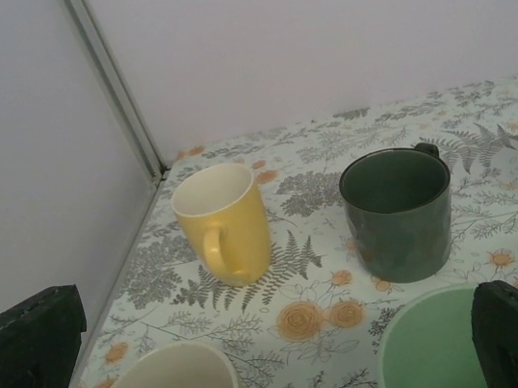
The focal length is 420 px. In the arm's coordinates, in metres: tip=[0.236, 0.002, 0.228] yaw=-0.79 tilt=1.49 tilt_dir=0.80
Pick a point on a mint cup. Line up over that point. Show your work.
Mint cup: at (433, 346)
Where the gripper would land: below the picture
Gap right in the picture: about 0.050 m
Gap up in the picture: about 0.072 m
Picture right, in the arm's axes = (cos(yaw), sin(yaw)) = (cos(-0.79), sin(-0.79)) = (0.704, -0.710)
Picture up, in the arm's axes = (-sin(yaw), cos(yaw)) = (0.710, 0.704)
Move = gap right * picture right + gap up * picture up = 0.050 * (0.704, -0.710) + 0.072 * (0.710, 0.704) = (0.086, 0.015) m
New position = tip + move = (0.236, 0.002) + (0.086, 0.015) = (0.322, 0.017) m
Distance to move = sqrt(0.086^2 + 0.015^2) = 0.087 m
Already lined up (within 0.02 m)? 0.087 >= 0.02, so no
